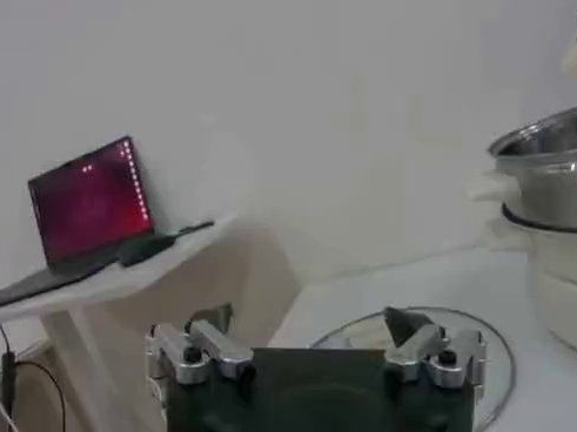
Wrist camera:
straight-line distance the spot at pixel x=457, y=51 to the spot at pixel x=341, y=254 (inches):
17
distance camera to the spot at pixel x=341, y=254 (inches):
33
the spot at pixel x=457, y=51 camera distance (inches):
26
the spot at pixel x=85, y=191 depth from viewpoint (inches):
38
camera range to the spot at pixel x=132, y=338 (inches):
44
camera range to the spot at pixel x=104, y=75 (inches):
35
